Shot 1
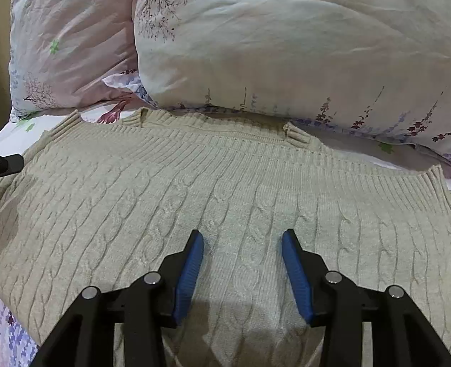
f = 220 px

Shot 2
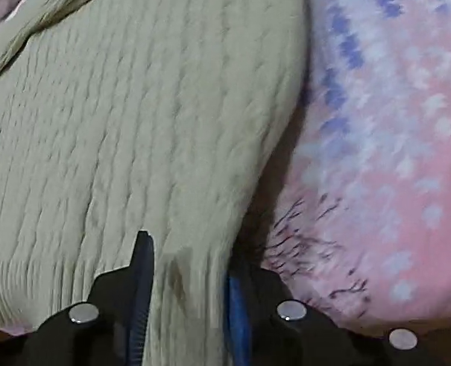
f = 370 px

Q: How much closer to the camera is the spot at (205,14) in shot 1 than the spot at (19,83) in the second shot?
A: 15.7 centimetres
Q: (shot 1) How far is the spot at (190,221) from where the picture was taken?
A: 13.0 centimetres
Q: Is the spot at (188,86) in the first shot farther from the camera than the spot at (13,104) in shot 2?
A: No
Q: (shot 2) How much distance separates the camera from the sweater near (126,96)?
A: 19.0 centimetres
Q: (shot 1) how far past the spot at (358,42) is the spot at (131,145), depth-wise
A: 7.6 centimetres
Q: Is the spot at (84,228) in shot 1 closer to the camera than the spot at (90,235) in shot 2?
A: Yes
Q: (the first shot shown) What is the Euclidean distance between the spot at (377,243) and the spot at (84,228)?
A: 18.9 centimetres
